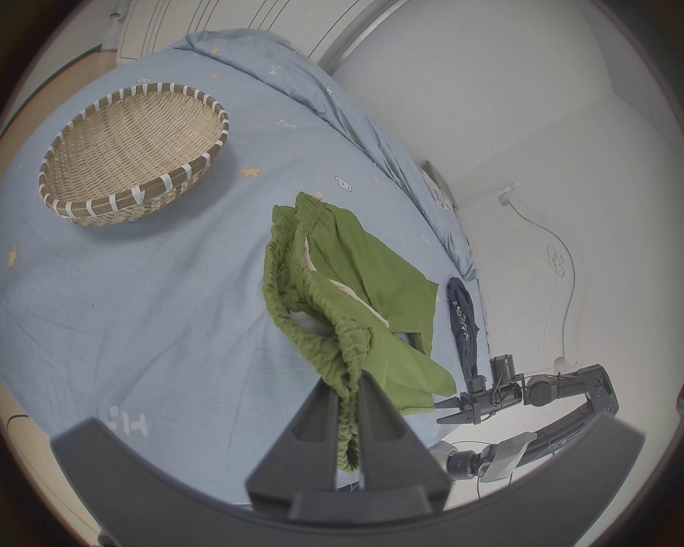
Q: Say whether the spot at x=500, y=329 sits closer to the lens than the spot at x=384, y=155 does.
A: no
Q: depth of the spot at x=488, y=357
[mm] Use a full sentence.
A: The spot at x=488, y=357 appears at a camera distance of 835 mm.
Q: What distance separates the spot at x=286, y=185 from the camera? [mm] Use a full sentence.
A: From the look of it, the spot at x=286, y=185 is 322 mm from the camera.
